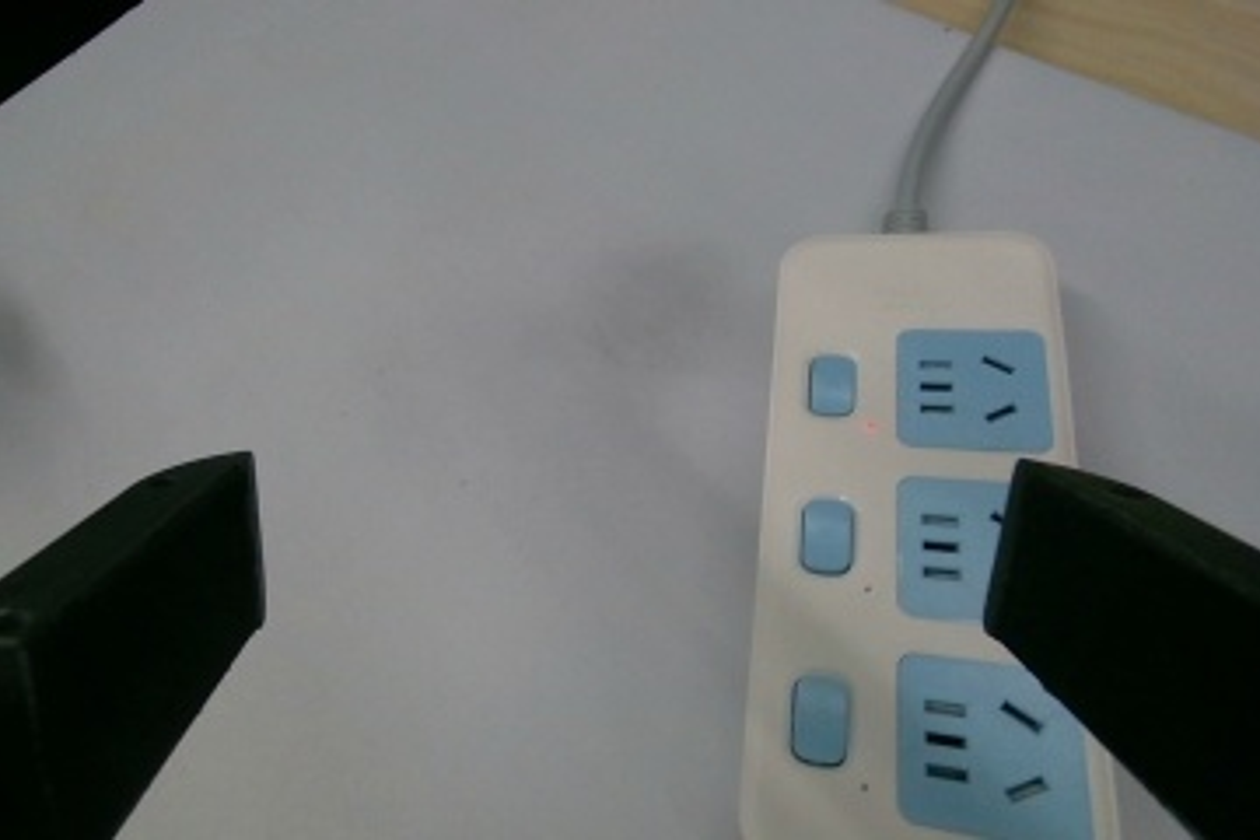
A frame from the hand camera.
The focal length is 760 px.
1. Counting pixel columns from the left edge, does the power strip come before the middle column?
no
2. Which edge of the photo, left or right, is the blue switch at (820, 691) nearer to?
right
